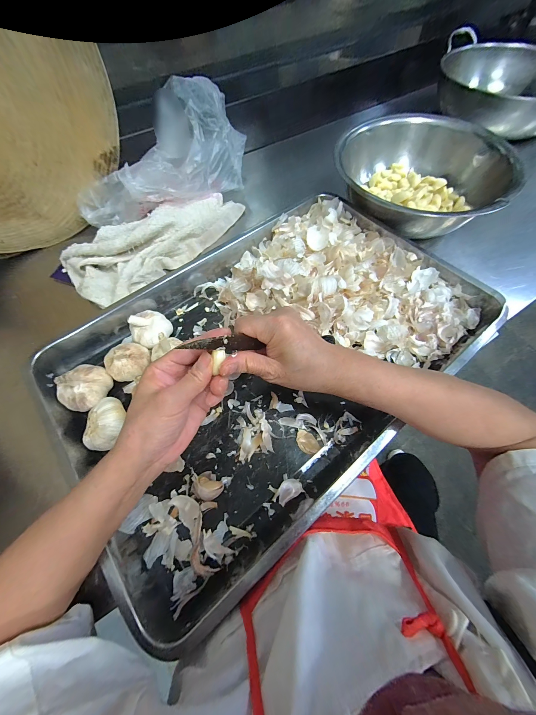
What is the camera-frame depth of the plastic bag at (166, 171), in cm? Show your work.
Edge pixels: (88, 188), (242, 187)
Real span across the view ≈ 28.8 cm
Span in the image = √((242 − 88)² + (188 − 187)²) = 154 px
Focal length ≈ 250 px
Depth = focal length × real span ÷ span in the image = 250 × 28.8 ÷ 154 = 46.8 cm
